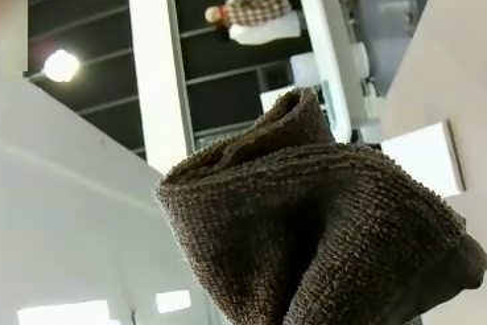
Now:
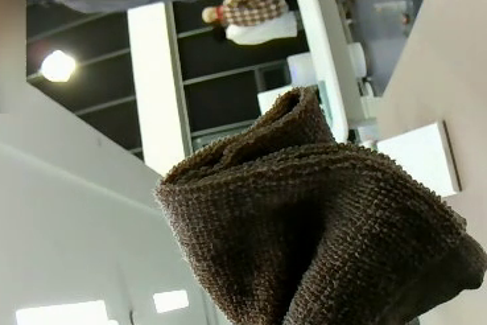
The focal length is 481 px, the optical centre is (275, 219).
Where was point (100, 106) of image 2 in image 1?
[103, 105]
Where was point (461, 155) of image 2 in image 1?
[464, 155]
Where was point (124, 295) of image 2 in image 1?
[126, 295]
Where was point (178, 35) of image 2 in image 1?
[181, 34]
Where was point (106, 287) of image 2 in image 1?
[108, 287]
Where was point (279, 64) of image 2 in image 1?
[281, 63]
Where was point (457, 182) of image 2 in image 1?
[461, 182]
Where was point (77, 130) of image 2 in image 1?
[79, 129]
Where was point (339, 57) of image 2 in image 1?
[343, 57]
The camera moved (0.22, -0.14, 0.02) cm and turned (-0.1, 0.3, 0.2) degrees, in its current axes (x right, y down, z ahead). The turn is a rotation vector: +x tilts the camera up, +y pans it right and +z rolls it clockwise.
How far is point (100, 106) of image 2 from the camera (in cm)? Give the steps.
Match in image 1: (103, 105)
Lens distortion: too large to triangulate
Estimated depth ≈ 591.8 cm
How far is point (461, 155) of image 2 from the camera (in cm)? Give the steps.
Match in image 1: (464, 155)
Lens distortion: too large to triangulate
Estimated depth ≈ 62.9 cm
